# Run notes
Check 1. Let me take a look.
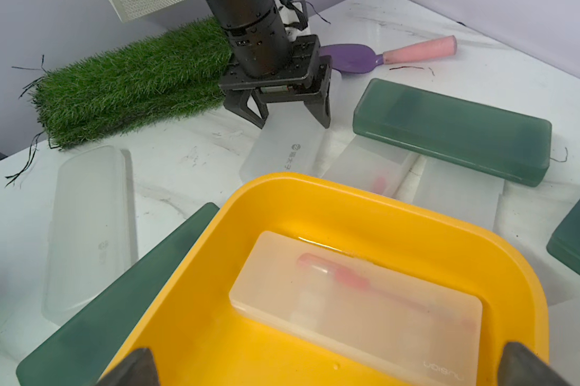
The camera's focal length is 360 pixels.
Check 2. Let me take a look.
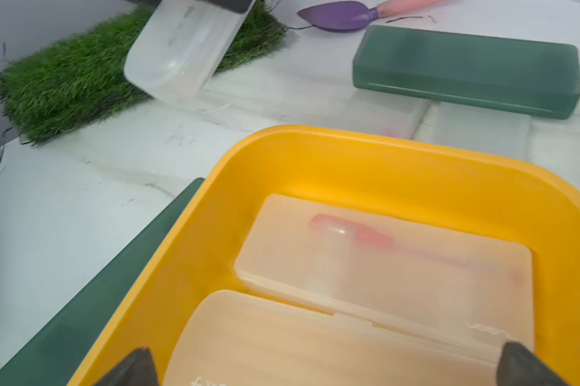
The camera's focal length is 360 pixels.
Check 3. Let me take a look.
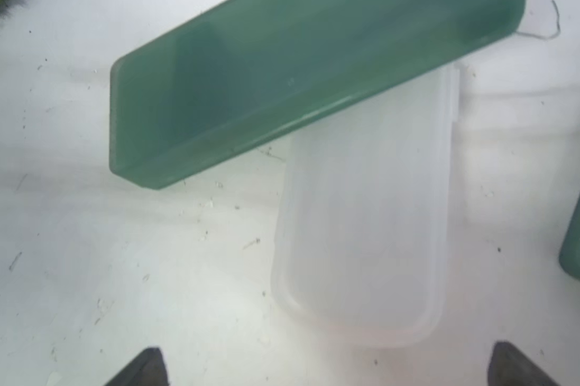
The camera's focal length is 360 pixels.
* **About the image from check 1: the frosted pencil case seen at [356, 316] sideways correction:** Right by 1 inch
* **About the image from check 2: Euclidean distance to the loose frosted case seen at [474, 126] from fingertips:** 11 inches
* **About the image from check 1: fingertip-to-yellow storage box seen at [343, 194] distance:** 8 inches
